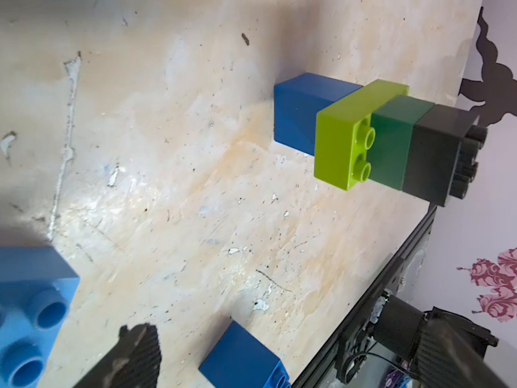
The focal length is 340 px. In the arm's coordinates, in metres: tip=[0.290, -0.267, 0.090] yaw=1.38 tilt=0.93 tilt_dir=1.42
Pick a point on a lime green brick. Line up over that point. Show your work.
Lime green brick: pixel (345, 132)
Spot straight below the gripper: (131, 232)
Gap right in the picture ≈ 0.070 m
Gap up in the picture ≈ 0.031 m
Picture right, in the arm's axes = (cos(yaw), sin(yaw)) = (cos(1.38), sin(1.38)) = (0.190, 0.982)
Picture up, in the arm's axes = (-sin(yaw), cos(yaw)) = (-0.982, 0.190)
Move = gap right × picture right + gap up × picture up = 0.070 × (0.190, 0.982) + 0.031 × (-0.982, 0.190) = (-0.017, 0.075) m
Target = tip + move = (0.290, -0.267) + (-0.017, 0.075) = (0.273, -0.192) m
Length of the move = √((-0.017)² + 0.075²) = 0.077 m
Lined up to begin with (within 0.02 m)? 0.077 ≥ 0.02, so no
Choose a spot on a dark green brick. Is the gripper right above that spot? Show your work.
Dark green brick: pixel (393, 119)
Spot straight below the gripper: (131, 232)
Gap right in the picture ≈ 0.087 m
Gap up in the picture ≈ 0.034 m
Picture right, in the arm's axes = (cos(yaw), sin(yaw)) = (cos(1.38), sin(1.38)) = (0.190, 0.982)
Picture up, in the arm's axes = (-sin(yaw), cos(yaw)) = (-0.982, 0.190)
Move = gap right × picture right + gap up × picture up = 0.087 × (0.190, 0.982) + 0.034 × (-0.982, 0.190) = (-0.017, 0.092) m
Target = tip + move = (0.290, -0.267) + (-0.017, 0.092) = (0.273, -0.175) m
Length of the move = √((-0.017)² + 0.092²) = 0.094 m
Lined up (within 0.02 m)? 0.094 ≥ 0.02, so no
